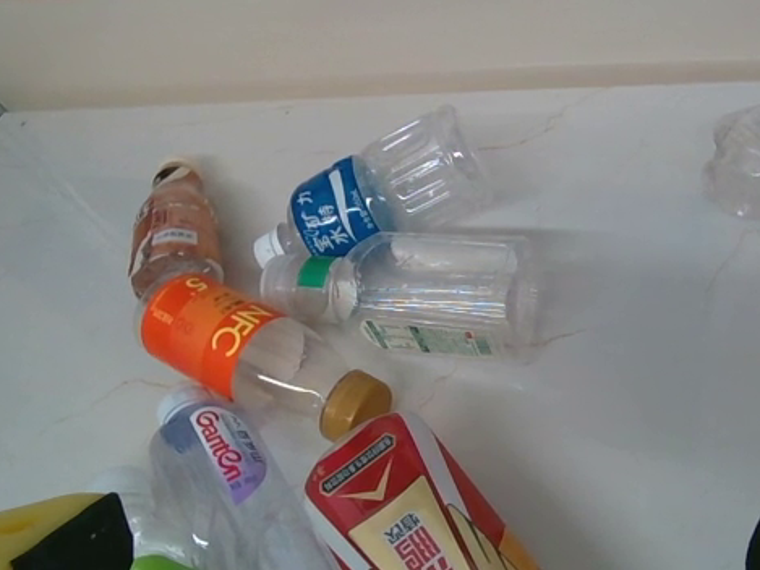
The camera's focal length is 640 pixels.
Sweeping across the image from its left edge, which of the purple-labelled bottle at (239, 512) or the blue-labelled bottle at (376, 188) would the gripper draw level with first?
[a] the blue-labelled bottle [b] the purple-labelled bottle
b
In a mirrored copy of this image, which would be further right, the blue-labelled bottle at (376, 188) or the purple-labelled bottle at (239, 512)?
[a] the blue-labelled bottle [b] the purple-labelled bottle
b
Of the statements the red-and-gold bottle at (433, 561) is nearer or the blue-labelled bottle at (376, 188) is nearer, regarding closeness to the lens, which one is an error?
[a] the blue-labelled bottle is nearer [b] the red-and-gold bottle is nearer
a
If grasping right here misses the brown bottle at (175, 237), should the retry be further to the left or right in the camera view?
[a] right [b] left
b
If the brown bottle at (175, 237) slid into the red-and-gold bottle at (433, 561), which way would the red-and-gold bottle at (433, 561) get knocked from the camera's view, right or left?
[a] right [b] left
a
